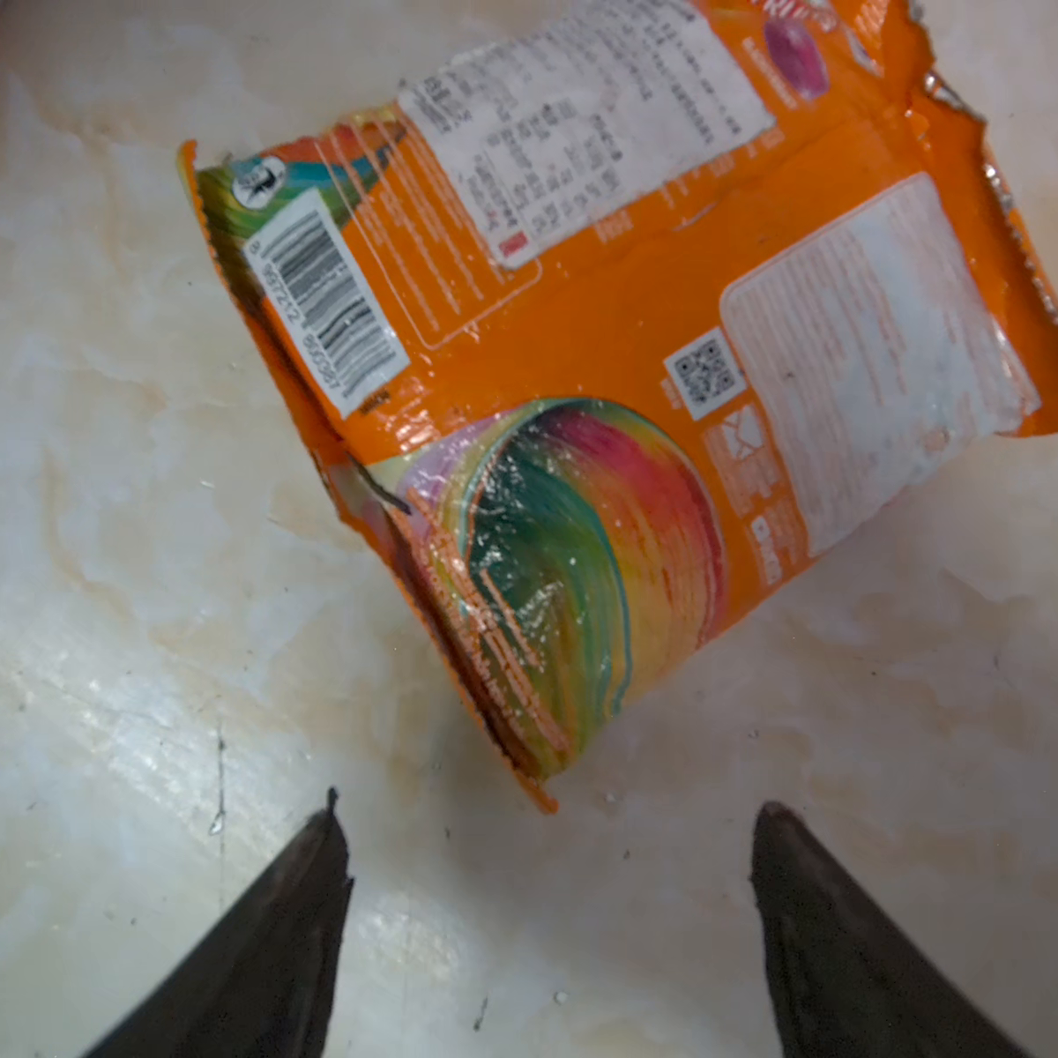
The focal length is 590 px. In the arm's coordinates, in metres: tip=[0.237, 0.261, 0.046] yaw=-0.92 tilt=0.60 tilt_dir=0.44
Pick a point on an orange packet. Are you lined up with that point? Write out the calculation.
Orange packet: pixel (604, 367)
Where the gripper would land if lowered vertically: (516, 771)
Offset right in the picture ≈ 0.010 m
Offset up in the picture ≈ 0.071 m
Picture right, in the arm's axes = (cos(yaw), sin(yaw)) = (cos(-0.92), sin(-0.92)) = (0.606, -0.796)
Picture up, in the arm's axes = (-sin(yaw), cos(yaw)) = (0.796, 0.606)
Move = offset right × picture right + offset up × picture up = 0.010 × (0.606, -0.796) + 0.071 × (0.796, 0.606) = (0.063, 0.035) m
Target = tip + move = (0.237, 0.261) + (0.063, 0.035) = (0.300, 0.296) m
Length of the move = √(0.063² + 0.035²) = 0.072 m
Lined up (within 0.02 m)? 0.072 ≥ 0.02, so no
